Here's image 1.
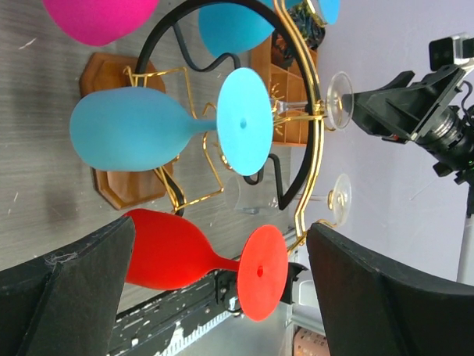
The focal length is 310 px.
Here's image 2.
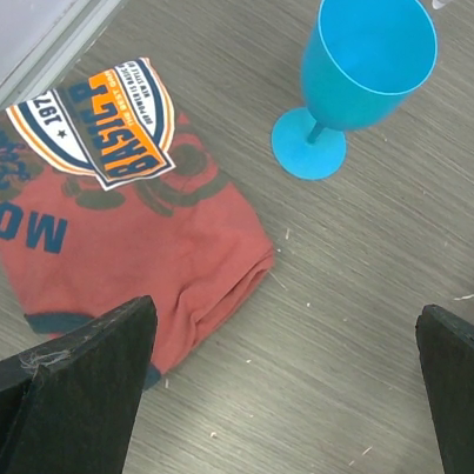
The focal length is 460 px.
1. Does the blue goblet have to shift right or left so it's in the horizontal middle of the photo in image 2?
Left
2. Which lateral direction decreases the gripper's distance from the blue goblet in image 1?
Left
